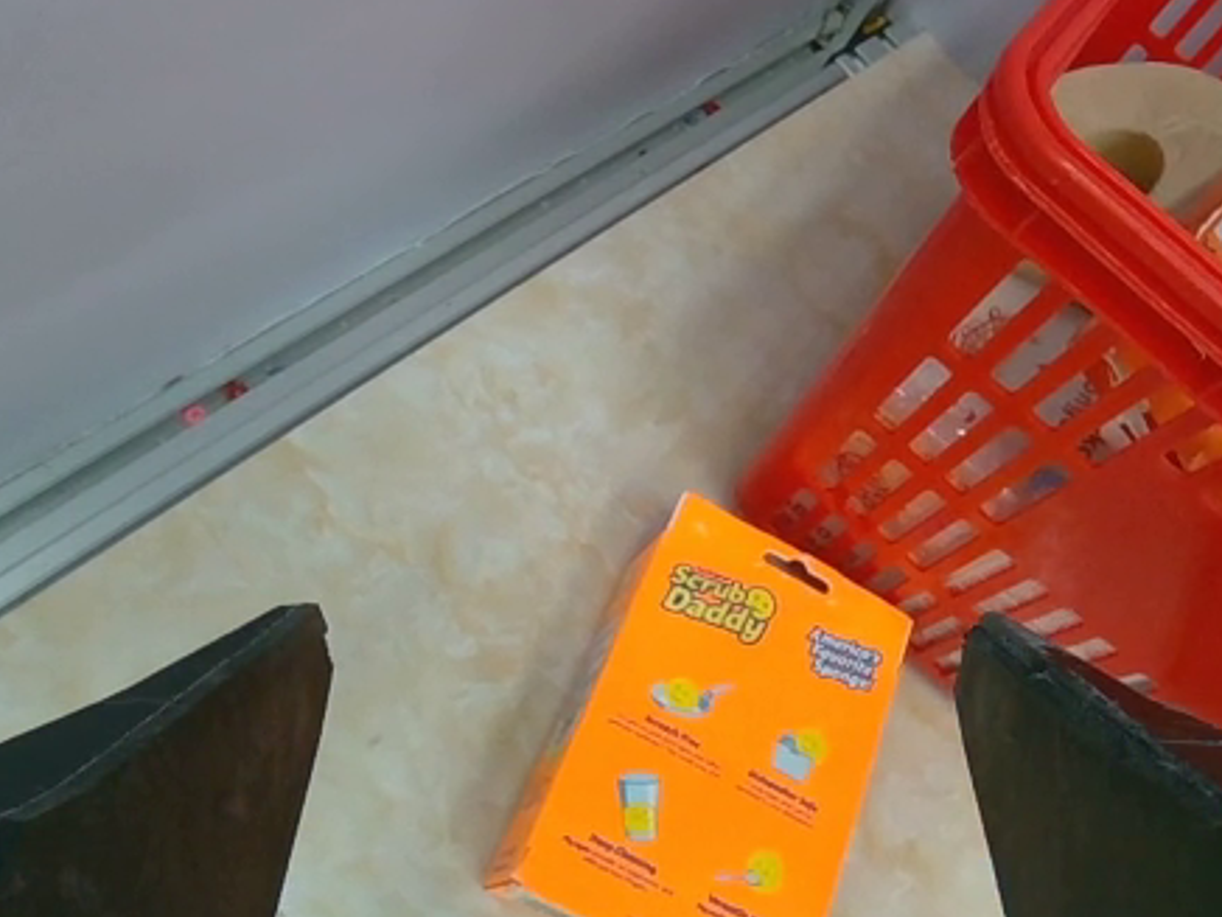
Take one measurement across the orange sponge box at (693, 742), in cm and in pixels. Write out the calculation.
Real span ≈ 10.5 cm
Opposite edges: (582, 690), (855, 820)
Apparent span = √((855 - 582)² + (820 - 690)²) = 302 px
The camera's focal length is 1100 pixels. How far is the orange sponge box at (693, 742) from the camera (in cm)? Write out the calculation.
Depth = focal length × real span / apparent span = 1100 × 10.5 / 302 = 38.2 cm
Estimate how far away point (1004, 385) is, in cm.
29.8
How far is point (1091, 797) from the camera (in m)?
0.10
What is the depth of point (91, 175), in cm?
31.5
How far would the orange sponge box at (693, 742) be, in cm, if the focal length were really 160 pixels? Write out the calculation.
Depth = focal length × real span / apparent span = 160 × 10.5 / 302 = 5.6 cm
